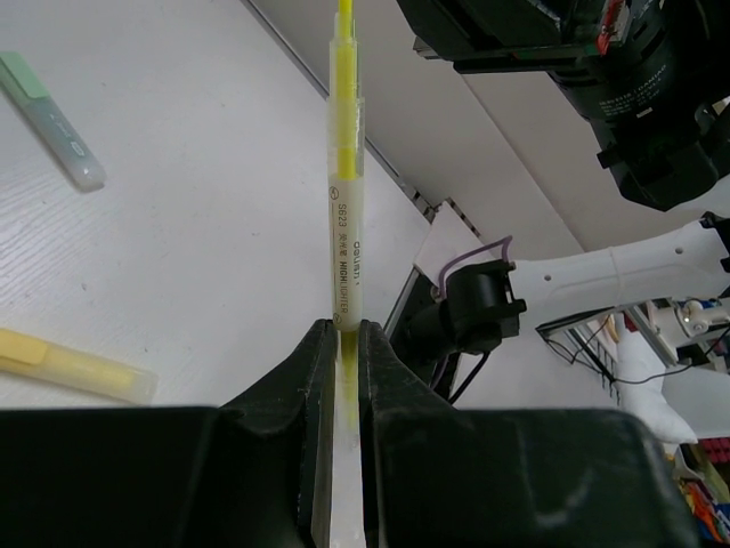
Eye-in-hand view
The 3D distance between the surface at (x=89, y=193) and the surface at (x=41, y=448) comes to 38.9 cm.
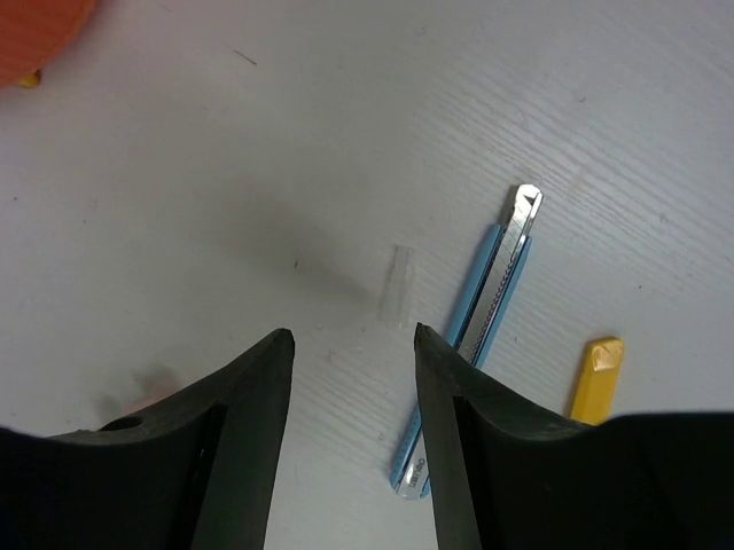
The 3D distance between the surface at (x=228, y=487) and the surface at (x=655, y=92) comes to 19.1 cm.
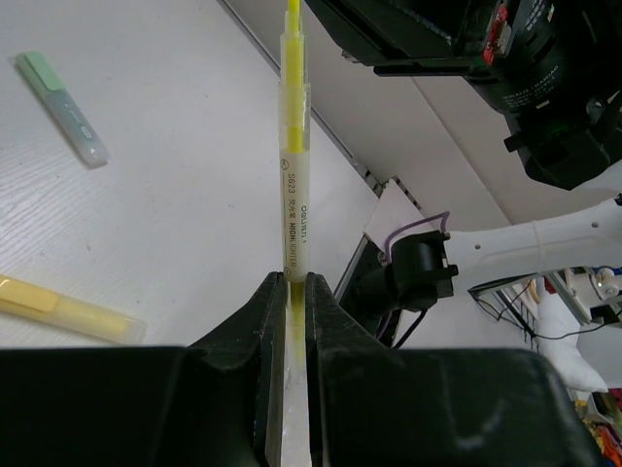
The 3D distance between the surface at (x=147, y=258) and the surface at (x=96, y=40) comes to 26.2 cm.
